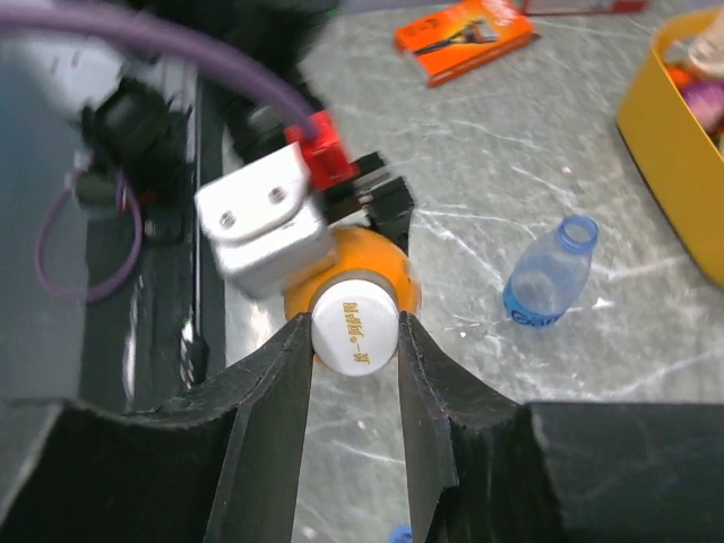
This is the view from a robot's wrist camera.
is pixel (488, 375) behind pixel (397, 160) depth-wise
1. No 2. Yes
1.

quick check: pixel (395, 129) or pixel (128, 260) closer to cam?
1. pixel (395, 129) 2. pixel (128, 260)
2.

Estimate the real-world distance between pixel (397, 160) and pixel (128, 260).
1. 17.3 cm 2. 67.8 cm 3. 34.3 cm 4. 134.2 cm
3.

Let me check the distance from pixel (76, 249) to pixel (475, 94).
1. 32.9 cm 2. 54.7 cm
2.

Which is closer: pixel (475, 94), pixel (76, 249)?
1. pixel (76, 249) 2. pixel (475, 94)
1.

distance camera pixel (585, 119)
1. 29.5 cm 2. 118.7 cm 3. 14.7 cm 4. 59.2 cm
4.

